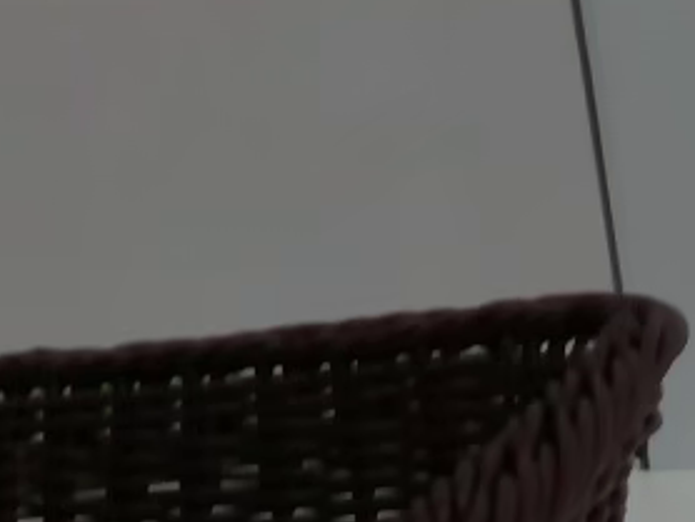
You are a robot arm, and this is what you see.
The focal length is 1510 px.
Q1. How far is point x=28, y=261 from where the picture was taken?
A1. About 26.5 inches

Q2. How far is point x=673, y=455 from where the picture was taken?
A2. About 22.9 inches

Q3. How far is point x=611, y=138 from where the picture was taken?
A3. About 21.8 inches

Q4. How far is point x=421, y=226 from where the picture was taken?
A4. About 23.4 inches

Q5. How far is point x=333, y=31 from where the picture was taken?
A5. About 23.2 inches

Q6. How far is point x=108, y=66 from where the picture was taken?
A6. About 24.9 inches

